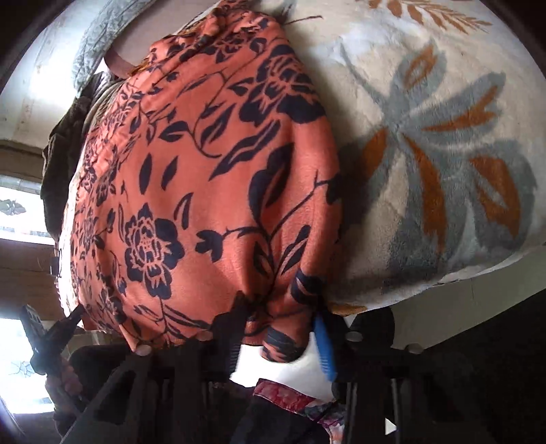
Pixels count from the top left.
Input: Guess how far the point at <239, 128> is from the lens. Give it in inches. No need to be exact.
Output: 4 in.
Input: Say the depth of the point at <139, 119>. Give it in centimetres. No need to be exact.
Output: 17 cm.
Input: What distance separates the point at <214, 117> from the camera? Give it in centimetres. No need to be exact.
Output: 11 cm.
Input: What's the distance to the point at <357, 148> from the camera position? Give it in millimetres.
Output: 92 mm.
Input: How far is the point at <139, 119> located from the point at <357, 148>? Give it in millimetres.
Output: 226 mm.
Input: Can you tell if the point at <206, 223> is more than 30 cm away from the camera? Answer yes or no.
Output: No.
